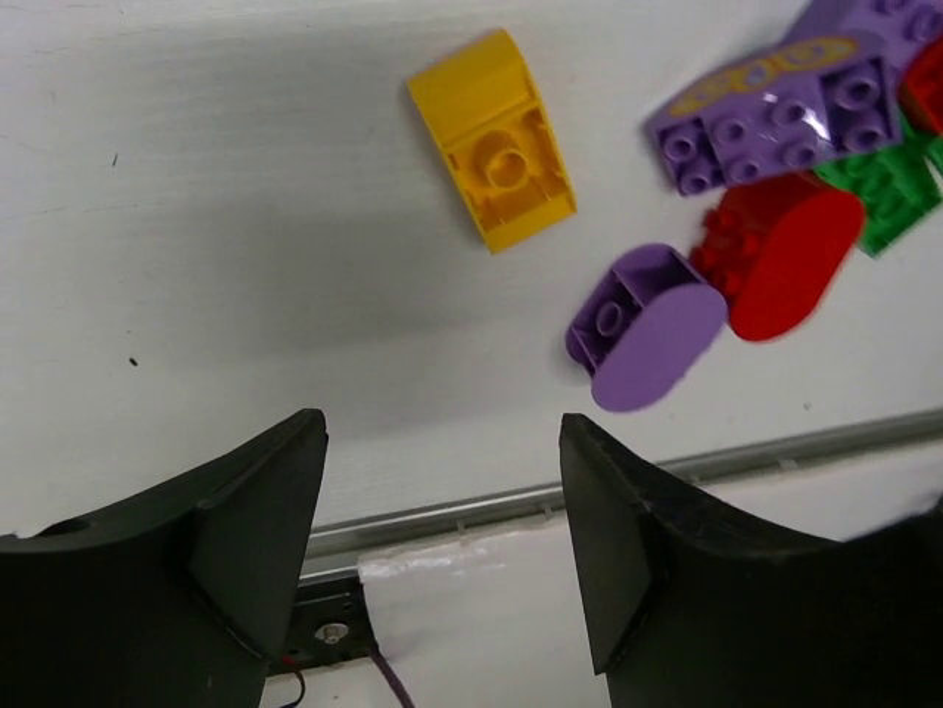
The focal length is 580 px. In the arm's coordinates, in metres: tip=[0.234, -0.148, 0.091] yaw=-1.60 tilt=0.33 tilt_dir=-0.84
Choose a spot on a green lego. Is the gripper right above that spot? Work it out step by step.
Green lego: pixel (895, 185)
Going straight down, the gripper lands at: (394, 274)
Gap right in the picture ≈ 0.193 m
Gap up in the picture ≈ 0.023 m
Picture right, in the arm's axes = (cos(yaw), sin(yaw)) = (cos(-1.60), sin(-1.60)) = (-0.029, -1.000)
Picture up, in the arm's axes = (-sin(yaw), cos(yaw)) = (1.000, -0.029)
Move = gap right · picture right + gap up · picture up = 0.193 · (-0.029, -1.000) + 0.023 · (1.000, -0.029) = (0.017, -0.194) m
Target = tip + move = (0.234, -0.148) + (0.017, -0.194) = (0.251, -0.342) m
Length of the move = √(0.017² + (-0.194)²) = 0.195 m
Lined up (within 0.02 m)? 0.195 ≥ 0.02, so no
